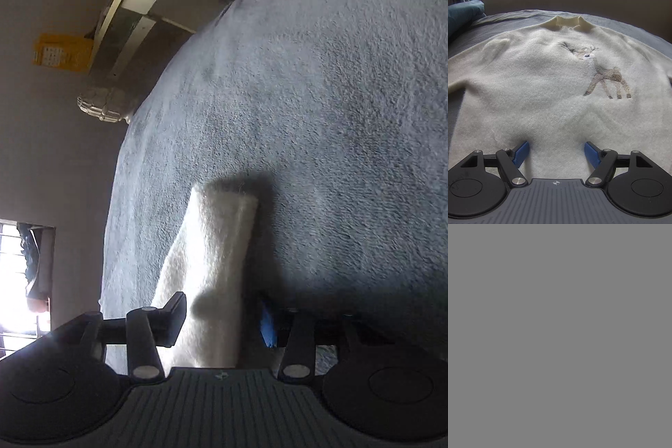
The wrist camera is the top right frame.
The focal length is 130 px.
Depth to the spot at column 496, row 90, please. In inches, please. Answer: The range from the camera to the spot at column 496, row 90 is 7.8in.
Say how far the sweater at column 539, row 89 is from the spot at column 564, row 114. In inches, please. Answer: The direct distance between the sweater at column 539, row 89 and the spot at column 564, row 114 works out to 2.3in.
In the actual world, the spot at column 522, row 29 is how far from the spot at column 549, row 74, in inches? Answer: Taking depth into account, the spot at column 522, row 29 and the spot at column 549, row 74 are 9.2in apart.
